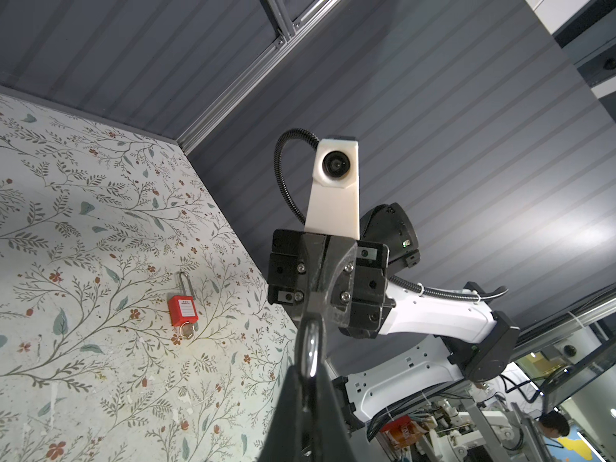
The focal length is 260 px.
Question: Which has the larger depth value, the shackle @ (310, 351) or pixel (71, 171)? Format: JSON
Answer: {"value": "pixel (71, 171)"}

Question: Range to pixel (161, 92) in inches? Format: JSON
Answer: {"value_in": 25.4}

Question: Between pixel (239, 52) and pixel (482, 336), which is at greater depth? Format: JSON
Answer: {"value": "pixel (239, 52)"}

